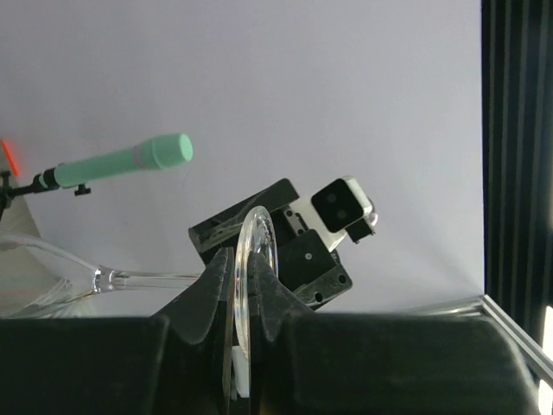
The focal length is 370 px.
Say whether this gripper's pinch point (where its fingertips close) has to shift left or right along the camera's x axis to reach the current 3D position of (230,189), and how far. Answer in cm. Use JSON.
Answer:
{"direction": "left", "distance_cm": 8.2}

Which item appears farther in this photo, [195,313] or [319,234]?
[319,234]

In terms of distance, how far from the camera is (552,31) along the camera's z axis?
6.412 ft

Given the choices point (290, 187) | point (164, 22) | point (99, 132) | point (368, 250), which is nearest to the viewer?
point (290, 187)

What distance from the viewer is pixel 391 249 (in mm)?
855

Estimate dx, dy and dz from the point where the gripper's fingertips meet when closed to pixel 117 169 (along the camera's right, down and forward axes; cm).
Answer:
(-19.5, -6.9, 33.2)

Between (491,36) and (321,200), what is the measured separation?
2.60 metres

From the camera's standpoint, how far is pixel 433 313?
0.92 meters

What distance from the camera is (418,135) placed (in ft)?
2.51

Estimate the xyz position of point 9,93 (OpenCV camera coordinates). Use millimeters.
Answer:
(-517, -220, 675)

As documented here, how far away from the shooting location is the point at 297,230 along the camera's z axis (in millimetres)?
338

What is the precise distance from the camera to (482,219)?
2.766ft

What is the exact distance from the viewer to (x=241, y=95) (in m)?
0.71

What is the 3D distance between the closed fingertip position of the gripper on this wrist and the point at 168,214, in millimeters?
675

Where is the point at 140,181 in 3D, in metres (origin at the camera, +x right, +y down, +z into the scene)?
(-0.284, -0.055, 0.757)

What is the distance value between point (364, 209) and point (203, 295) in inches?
10.55

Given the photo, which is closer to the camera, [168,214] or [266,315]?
[266,315]

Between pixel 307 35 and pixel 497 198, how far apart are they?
2.45 metres

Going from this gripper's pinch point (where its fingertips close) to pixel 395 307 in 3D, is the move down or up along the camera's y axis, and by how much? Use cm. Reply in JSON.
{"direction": "down", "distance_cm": 21.9}

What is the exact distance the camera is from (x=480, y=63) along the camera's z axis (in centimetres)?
72.6

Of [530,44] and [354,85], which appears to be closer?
[354,85]

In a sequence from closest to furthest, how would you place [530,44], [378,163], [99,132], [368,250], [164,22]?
[164,22]
[99,132]
[378,163]
[368,250]
[530,44]

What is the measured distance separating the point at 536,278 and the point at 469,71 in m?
2.25

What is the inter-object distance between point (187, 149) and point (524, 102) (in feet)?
7.79

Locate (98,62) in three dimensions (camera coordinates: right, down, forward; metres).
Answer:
(-0.333, -0.272, 0.672)

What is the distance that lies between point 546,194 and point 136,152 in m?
2.43

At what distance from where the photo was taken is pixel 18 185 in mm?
704
